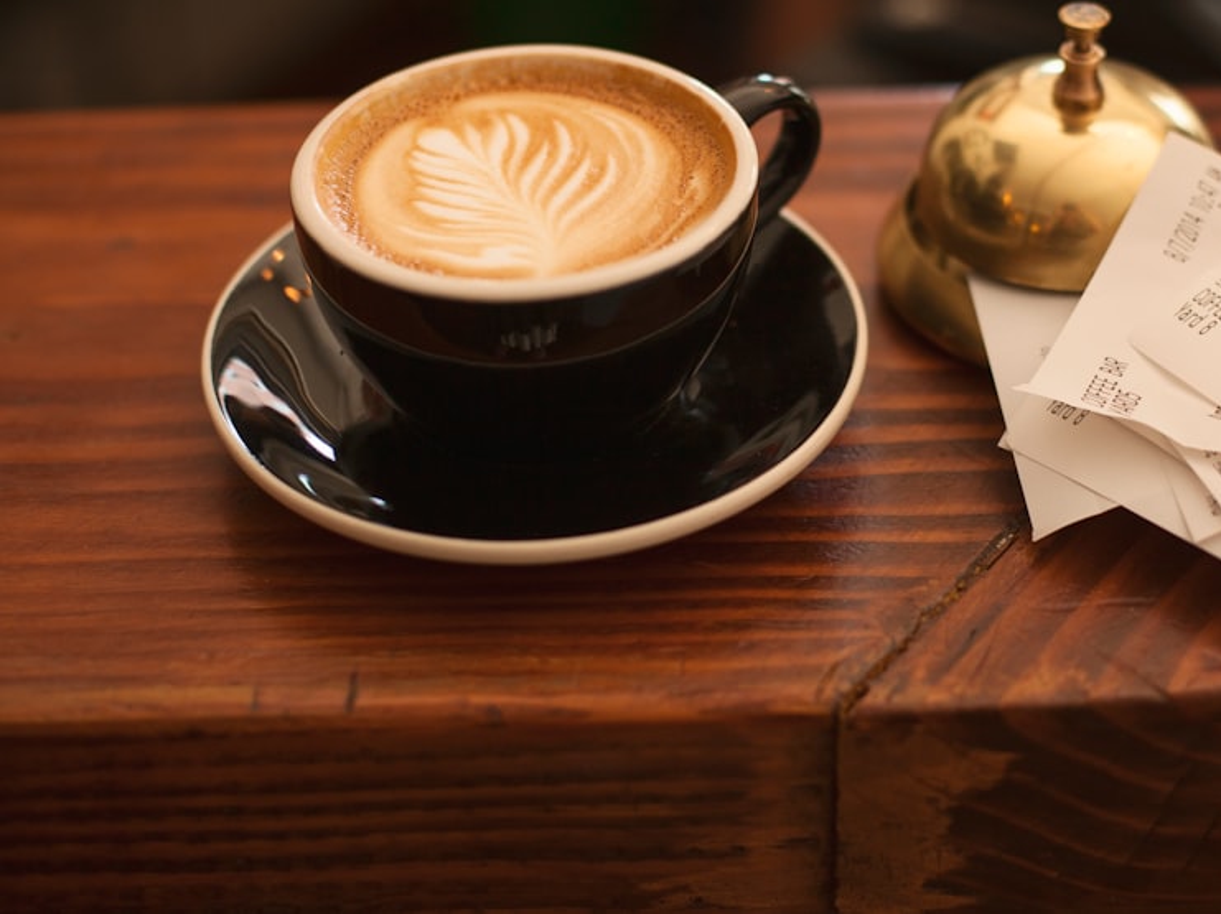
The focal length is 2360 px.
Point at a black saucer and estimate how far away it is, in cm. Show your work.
Position in the image: (537, 494)
Edge pixels: (221, 435), (849, 405)
Span in pixels = sqrt((849 - 221)**2 + (435 - 405)**2) = 629 px
True span ~ 14.1 cm
Distance = focal length * true span / span in pixels = 2360 * 14.1 / 629 = 52.9 cm
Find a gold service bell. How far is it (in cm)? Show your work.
Position in the image: (1025, 180)
Edge pixels: (900, 315), (1131, 68)
Span in pixels = sqrt((1131 - 900)**2 + (315 - 68)**2) = 338 px
True span ~ 8.2 cm
Distance = focal length * true span / span in pixels = 2360 * 8.2 / 338 = 57.3 cm
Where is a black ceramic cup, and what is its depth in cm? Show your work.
Position in the image: (539, 317)
Edge pixels: (312, 287), (811, 163)
Span in pixels = sqrt((811 - 312)**2 + (287 - 163)**2) = 514 px
True span ~ 11.4 cm
Distance = focal length * true span / span in pixels = 2360 * 11.4 / 514 = 52.3 cm
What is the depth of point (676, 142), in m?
0.552
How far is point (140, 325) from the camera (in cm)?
60.2
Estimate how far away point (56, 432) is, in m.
0.562
